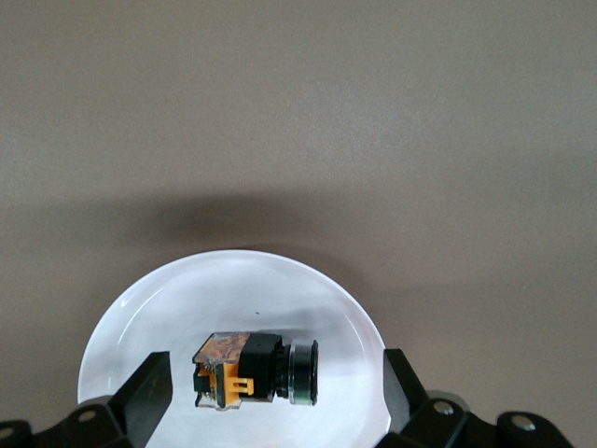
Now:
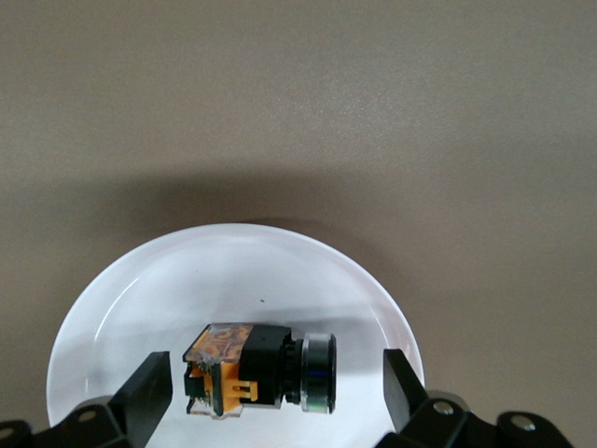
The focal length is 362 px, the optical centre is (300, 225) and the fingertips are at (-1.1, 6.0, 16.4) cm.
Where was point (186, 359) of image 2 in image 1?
[194, 361]
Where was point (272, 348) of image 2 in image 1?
[266, 352]
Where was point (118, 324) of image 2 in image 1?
[137, 333]
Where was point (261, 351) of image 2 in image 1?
[256, 355]
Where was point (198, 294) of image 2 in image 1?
[203, 308]
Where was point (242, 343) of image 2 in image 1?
[240, 347]
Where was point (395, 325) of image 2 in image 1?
[367, 332]
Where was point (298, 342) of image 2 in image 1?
[286, 347]
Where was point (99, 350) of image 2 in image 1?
[121, 354]
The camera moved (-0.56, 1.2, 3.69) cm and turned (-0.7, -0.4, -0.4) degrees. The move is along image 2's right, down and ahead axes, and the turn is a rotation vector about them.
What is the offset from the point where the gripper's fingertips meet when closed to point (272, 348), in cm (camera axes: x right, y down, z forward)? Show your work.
In image 1: (266, 352)
Lens distortion: small
With the camera's turn undone = (266, 352) rotated by (0.7, 0.4, 0.4) degrees = (268, 347)
Parallax in x = 268 - 272 = -4 px, too small to triangulate
Depth by eye ≈ 16.2 cm
Right of the camera = (x - centre x) * depth / focal length = (272 - 300) * 16.2 / 362 = -1.3 cm
Down from the camera = (y - centre y) * depth / focal length = (348 - 225) * 16.2 / 362 = 5.5 cm
Offset = (right, down, depth) - fingertips = (-1.3, 5.5, 16.2) - (-1.1, 6.0, 16.4) = (-0.2, -0.5, -0.2) cm
Between the fingers? yes
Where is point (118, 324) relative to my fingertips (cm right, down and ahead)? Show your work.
In image 1: (137, 333)
Lens distortion: small
With the camera's turn undone = (137, 333) rotated by (0.7, 0.4, 0.4) degrees = (140, 327)
Parallax in x = 140 - 118 = 22 px
Pixels from centre = 140 - 300 = -160 px
Depth = (focal length * move right - pixels from centre * move ahead) / parallax = (362 * (-0.56) - (-160) * 3.69) / 22 = (-202.72 - (-590.4)) / 22 = 387.68 / 22 = 17.6 cm
Right of the camera = (x - centre x) * depth / focal length = (118 - 300) * 17.6 / 362 = -8.8 cm
Down from the camera = (y - centre y) * depth / focal length = (324 - 225) * 17.6 / 362 = 4.8 cm
Offset = (right, down, depth) - fingertips = (-8.8, 4.8, 17.6) - (-1.1, 6.0, 16.4) = (-7.7, -1.2, 1.2) cm
Between the fingers? no
